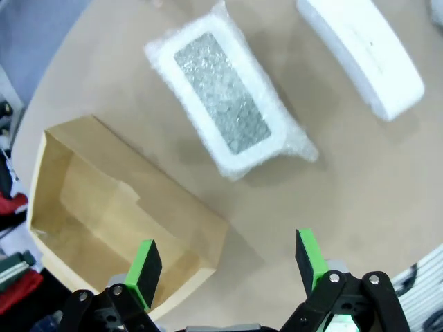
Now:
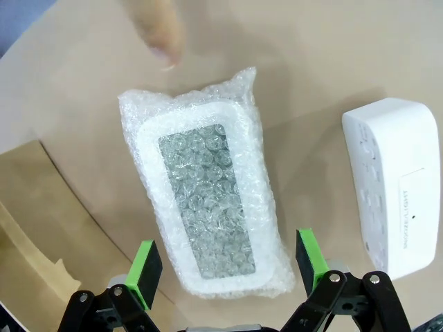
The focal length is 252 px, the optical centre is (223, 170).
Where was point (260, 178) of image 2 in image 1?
[245, 55]
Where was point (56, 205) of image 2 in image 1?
[113, 149]
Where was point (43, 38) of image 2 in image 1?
[78, 42]
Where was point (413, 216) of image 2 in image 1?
[372, 44]
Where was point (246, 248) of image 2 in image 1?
[256, 112]
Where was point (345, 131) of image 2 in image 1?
[307, 21]
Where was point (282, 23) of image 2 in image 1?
out of view
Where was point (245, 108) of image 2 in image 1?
[220, 17]
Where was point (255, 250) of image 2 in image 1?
[263, 112]
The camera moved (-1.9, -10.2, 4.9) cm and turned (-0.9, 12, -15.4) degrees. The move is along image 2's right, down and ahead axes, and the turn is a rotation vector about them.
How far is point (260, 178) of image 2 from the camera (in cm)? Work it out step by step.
Same point in image 1: (245, 55)
Lens distortion: too large to triangulate
Depth ≈ 15.0 cm
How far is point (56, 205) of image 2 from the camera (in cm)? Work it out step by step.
Same point in image 1: (113, 149)
Lens distortion: too large to triangulate
Depth ≈ 19.5 cm
